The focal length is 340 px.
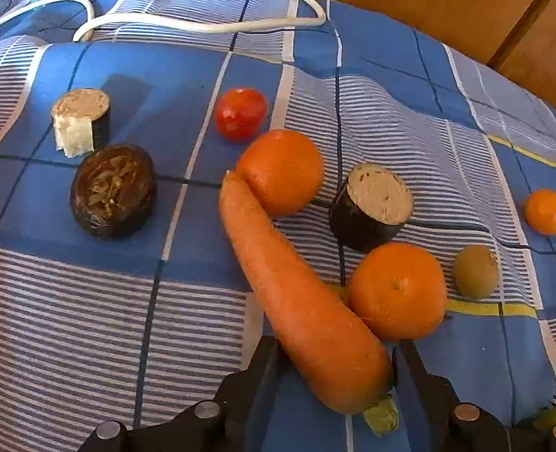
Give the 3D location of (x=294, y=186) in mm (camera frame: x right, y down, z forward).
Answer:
(6, -16, 133)

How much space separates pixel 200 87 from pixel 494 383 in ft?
0.734

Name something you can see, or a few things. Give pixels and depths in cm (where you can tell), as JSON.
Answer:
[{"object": "kiwi", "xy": [474, 273], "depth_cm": 13.9}, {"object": "sheet", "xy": [64, 314], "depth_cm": 11.1}, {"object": "long carrot", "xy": [294, 282], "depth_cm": 11.1}, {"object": "white power cable", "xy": [207, 26]}, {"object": "small tangerine", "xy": [548, 211], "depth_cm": 17.4}, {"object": "red tomato", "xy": [240, 113], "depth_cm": 16.0}]

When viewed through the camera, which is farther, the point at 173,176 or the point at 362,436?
the point at 173,176

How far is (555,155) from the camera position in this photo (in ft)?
0.829

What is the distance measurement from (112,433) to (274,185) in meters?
0.102

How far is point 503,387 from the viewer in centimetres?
12.3

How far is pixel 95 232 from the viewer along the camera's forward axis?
0.123 meters

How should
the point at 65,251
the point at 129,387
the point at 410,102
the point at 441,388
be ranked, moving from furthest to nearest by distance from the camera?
the point at 410,102
the point at 65,251
the point at 129,387
the point at 441,388

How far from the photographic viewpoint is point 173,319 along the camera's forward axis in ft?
0.396

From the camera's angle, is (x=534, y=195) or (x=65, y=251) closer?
(x=65, y=251)

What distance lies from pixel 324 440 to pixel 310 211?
10.2 cm

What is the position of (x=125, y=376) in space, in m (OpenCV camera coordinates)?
(-0.058, 0.052, 0.105)

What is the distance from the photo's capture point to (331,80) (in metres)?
0.211

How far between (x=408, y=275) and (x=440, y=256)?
0.187 feet

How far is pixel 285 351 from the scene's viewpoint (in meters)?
0.109

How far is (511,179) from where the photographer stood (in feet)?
0.688

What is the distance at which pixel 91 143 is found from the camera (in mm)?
148
